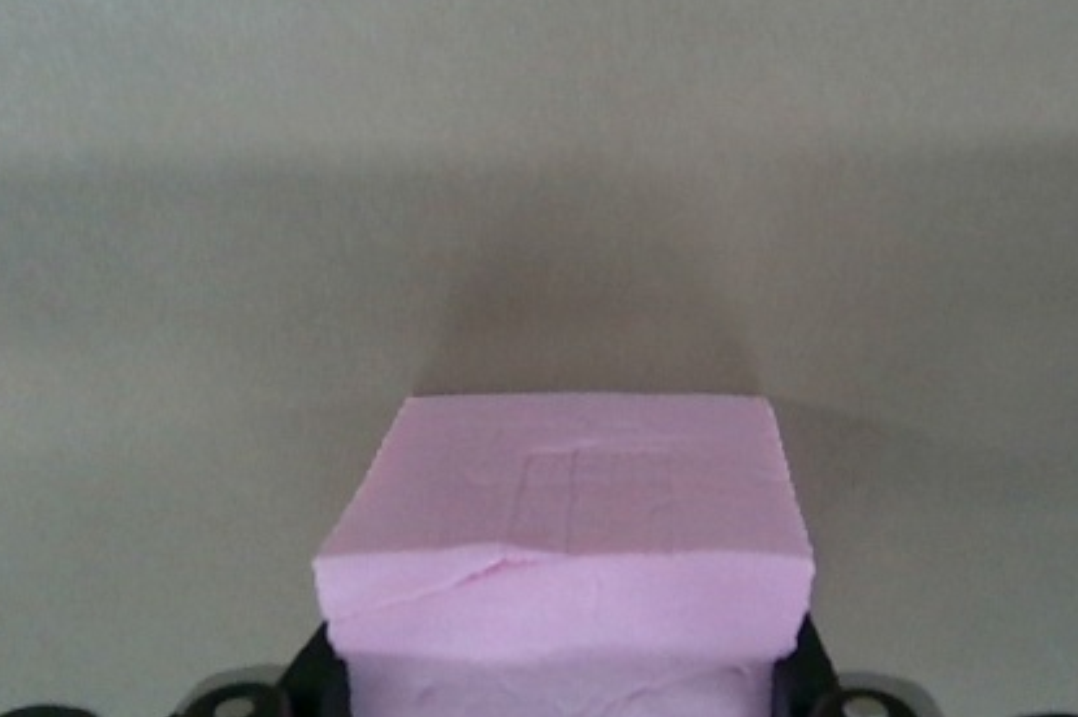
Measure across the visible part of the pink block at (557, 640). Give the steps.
Physical span ≈ 5.8 cm
Opposite edges: (333, 640), (793, 640)
Apparent span = 793 - 333 = 460 px
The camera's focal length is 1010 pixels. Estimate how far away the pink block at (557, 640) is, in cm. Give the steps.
Distance = focal length * physical span / apparent span = 1010 * 5.8 / 460 = 12.7 cm
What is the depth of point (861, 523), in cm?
18.0
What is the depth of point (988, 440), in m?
0.176
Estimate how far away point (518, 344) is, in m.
0.173
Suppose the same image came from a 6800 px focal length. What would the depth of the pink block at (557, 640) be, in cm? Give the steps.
Distance = focal length * physical span / apparent span = 6800 * 5.8 / 460 = 85.7 cm
